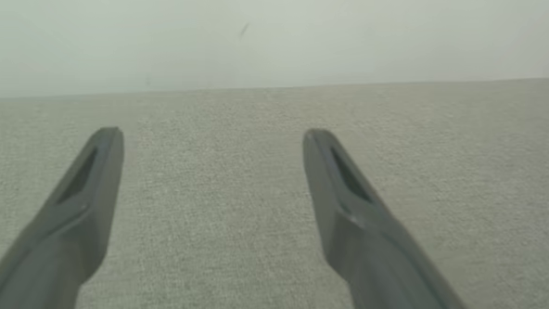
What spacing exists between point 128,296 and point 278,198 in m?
0.11

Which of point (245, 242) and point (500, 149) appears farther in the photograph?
point (500, 149)

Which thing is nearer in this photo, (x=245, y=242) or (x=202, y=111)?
(x=245, y=242)

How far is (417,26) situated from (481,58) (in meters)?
0.14

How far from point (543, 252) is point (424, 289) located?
23.5 cm

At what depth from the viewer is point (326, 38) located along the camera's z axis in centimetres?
60.6

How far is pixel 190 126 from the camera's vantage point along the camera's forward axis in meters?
0.32

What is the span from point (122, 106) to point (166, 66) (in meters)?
0.21

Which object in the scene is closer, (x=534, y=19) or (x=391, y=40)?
(x=391, y=40)

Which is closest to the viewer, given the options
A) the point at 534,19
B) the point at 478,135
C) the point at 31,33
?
the point at 478,135

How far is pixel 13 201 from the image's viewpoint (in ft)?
0.72

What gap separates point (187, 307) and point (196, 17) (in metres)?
0.41

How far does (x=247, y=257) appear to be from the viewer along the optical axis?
0.725 feet

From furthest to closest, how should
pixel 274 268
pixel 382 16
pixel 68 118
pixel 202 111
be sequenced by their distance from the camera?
1. pixel 382 16
2. pixel 202 111
3. pixel 68 118
4. pixel 274 268

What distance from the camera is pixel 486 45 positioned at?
2.347 feet

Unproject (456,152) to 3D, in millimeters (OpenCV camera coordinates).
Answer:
(130, -2, 348)

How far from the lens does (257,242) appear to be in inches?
9.04

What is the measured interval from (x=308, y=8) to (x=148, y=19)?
20.5cm

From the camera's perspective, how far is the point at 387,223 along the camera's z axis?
0.08 m

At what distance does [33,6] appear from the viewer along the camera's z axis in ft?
1.45

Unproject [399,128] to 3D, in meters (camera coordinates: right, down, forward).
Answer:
(0.096, -0.021, 0.369)

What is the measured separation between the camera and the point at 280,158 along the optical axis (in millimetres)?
299

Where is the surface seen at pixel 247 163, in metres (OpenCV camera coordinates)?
(-0.018, 0.006, 0.287)
